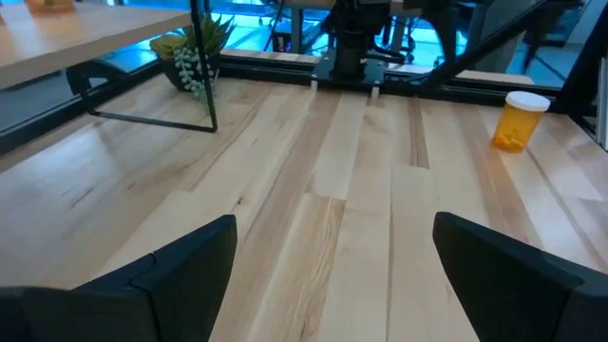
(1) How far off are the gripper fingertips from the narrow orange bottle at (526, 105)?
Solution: 368 millimeters
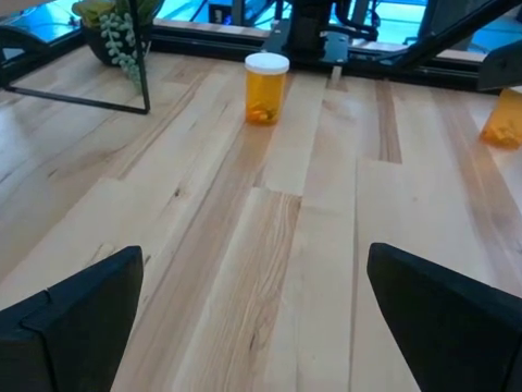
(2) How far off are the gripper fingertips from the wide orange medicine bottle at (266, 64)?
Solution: 295 millimeters
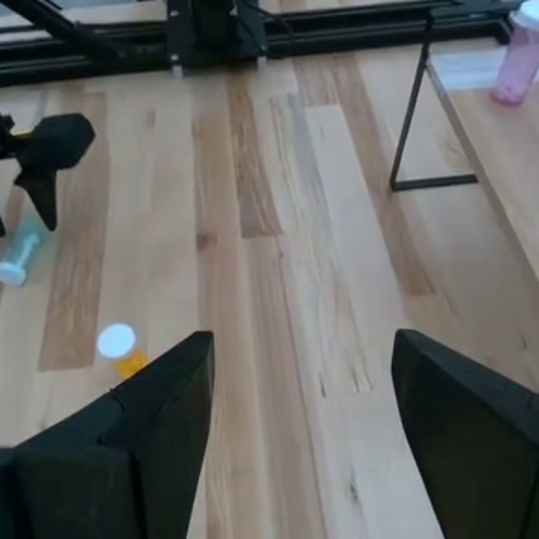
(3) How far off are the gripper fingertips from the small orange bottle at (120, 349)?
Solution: 257 millimeters
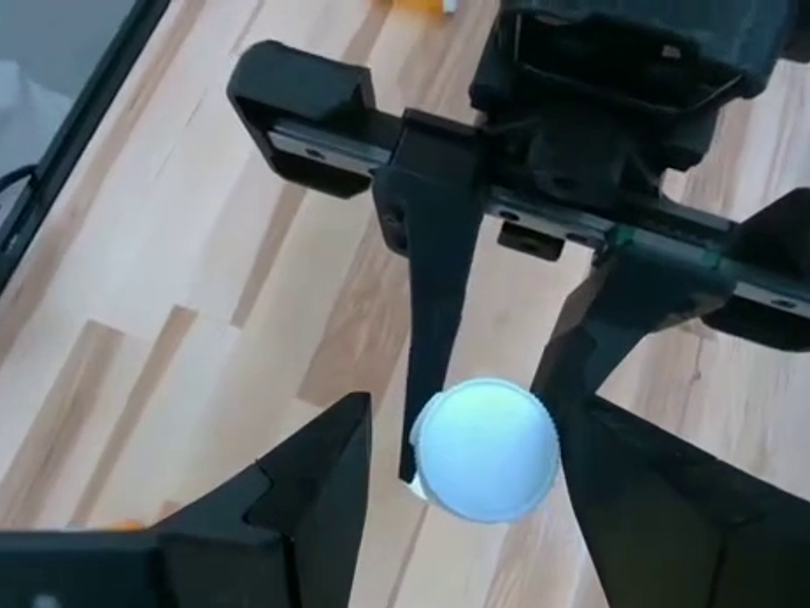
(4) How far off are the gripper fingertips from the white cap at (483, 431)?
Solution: 5 millimeters
